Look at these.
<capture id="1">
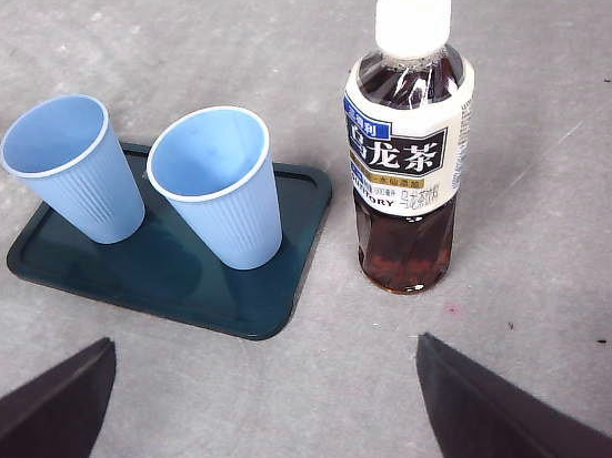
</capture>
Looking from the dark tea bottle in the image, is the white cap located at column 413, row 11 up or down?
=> up
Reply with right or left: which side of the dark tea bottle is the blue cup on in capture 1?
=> left
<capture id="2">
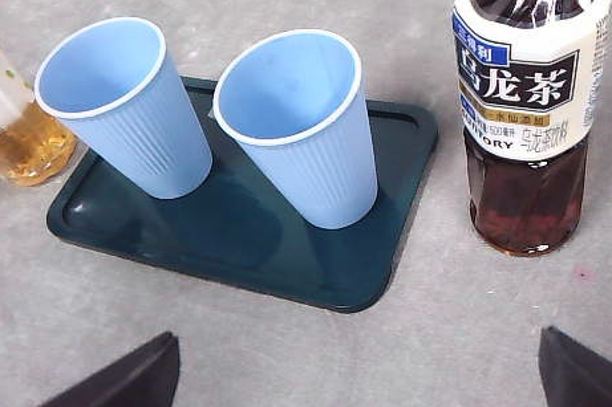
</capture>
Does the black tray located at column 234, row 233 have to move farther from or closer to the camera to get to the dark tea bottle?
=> closer
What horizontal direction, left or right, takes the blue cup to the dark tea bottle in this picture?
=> right
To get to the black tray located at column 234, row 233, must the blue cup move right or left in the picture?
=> right
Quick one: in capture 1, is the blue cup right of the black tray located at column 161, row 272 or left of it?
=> left
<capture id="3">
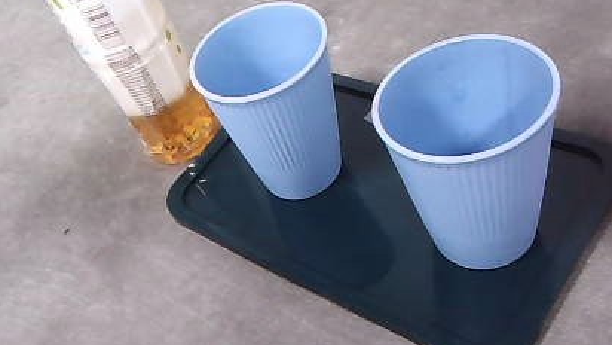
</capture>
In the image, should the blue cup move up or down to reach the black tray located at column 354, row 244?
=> down
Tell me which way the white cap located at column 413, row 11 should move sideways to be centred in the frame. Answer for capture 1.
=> left
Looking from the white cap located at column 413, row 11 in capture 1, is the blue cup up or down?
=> down
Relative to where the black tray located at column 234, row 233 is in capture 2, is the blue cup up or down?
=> up
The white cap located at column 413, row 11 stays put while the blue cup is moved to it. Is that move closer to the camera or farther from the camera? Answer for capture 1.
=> closer
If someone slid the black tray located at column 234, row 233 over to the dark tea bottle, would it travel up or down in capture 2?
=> up
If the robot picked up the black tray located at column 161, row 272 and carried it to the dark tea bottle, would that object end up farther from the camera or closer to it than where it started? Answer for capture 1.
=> closer
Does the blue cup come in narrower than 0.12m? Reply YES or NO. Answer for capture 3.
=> YES
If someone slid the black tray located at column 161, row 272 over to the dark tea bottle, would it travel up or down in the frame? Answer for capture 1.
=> up
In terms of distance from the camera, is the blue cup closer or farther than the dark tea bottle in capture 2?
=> farther
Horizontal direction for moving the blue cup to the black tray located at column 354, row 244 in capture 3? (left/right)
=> right
